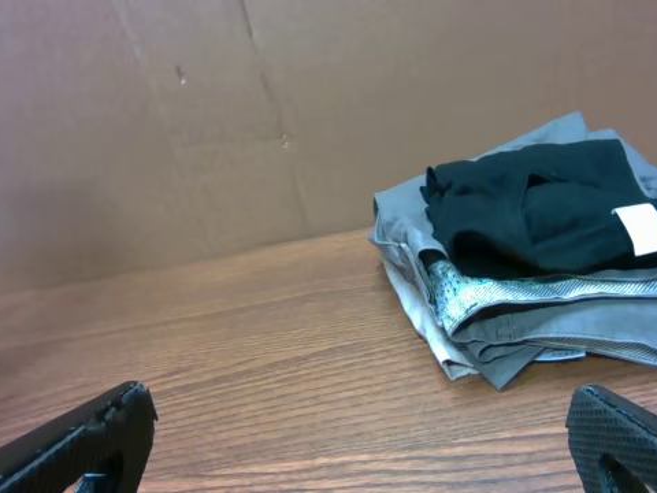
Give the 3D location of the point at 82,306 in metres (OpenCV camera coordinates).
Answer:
(-0.332, 0.081, 0.624)

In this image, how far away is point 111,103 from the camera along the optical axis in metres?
0.584

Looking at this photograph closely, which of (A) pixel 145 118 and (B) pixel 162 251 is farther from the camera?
(B) pixel 162 251

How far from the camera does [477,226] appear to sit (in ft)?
1.000

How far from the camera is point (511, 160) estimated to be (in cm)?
41.5

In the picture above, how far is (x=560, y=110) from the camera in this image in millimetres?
556

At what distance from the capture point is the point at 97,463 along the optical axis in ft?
0.263

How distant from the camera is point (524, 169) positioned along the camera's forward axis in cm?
39.7

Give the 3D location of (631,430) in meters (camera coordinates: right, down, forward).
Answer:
(0.051, 0.031, 0.070)

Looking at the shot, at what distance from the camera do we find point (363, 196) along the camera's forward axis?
0.626m

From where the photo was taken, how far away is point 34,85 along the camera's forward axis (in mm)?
579

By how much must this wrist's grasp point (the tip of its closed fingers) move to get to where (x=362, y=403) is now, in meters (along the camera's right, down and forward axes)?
(0.020, 0.086, 0.246)

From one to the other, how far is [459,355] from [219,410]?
0.660ft

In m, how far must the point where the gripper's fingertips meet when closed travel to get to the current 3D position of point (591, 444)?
0.046

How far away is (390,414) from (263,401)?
0.358 feet

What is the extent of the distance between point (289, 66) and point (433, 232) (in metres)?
0.324

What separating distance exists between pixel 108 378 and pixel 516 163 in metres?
0.450

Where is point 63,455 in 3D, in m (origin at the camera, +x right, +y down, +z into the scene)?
(-0.040, 0.032, 0.071)

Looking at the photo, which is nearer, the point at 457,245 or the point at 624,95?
the point at 457,245

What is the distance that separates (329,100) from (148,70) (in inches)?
8.88

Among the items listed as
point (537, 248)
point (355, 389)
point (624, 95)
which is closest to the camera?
point (537, 248)

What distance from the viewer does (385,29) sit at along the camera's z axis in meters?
0.527

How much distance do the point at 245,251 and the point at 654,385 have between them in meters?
0.518

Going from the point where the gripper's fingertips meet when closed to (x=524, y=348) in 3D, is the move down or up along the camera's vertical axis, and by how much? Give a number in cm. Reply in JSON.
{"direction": "down", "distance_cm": 4.2}

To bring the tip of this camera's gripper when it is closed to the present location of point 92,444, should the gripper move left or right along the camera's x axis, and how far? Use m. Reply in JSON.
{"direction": "left", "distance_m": 0.046}

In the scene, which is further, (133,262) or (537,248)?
(133,262)

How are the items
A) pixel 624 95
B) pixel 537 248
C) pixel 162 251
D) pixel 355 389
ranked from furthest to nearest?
pixel 162 251, pixel 624 95, pixel 355 389, pixel 537 248
